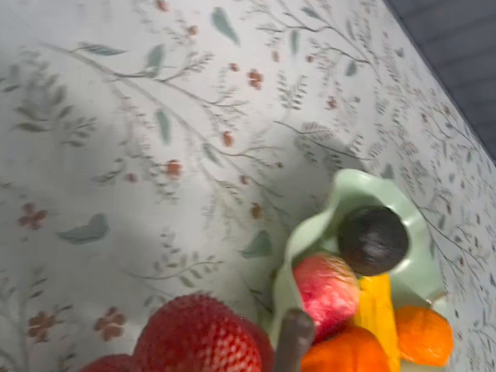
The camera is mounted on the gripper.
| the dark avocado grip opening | 50 mm. |
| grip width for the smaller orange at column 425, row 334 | 46 mm. |
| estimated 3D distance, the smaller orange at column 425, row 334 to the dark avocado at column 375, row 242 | 113 mm. |
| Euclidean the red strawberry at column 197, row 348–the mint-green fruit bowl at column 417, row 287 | 311 mm. |
